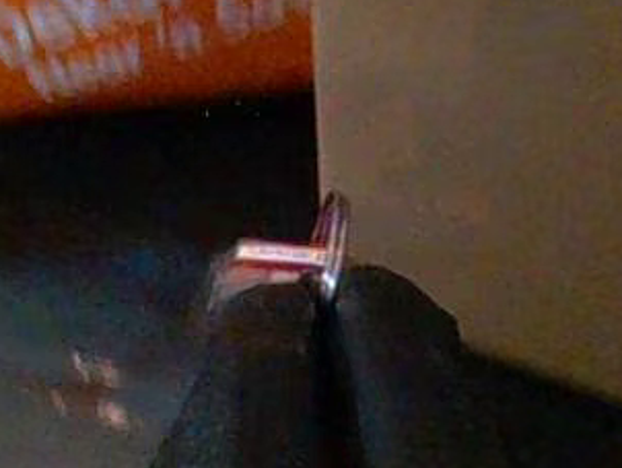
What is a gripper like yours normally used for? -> Grasping and holding objects.
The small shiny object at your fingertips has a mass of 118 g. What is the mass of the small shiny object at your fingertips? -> The small shiny object has a mass of 118 g.
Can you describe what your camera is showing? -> A blurry, dim view shows dark gripper fingertips at a small shiny reddish and silvery object, with an orange surface bearing pale lettering at the top left and a plain tan surface on the right.
From the camera, how far is the spot seen at (295, 256), in mm? -> Approximately 107 mm.
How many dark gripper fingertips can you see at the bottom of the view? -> Two fingertips.
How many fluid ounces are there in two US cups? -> 16 fluid ounces.
What's the depth of pixel (60, 407) in this frame, in mm? -> Approximately 232 mm.
